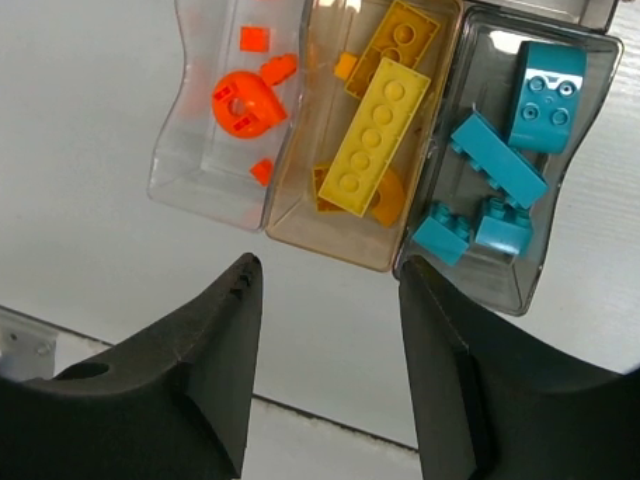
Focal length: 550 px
Considering the gripper fingers open to 6cm, is the teal lego @ column 552, row 69 narrow enough to fit between them? Return a boolean.
Answer:
True
Does the teal lego @ column 552, row 69 need to be pushed right or left to be horizontally centred in the photo?
Answer:
Left
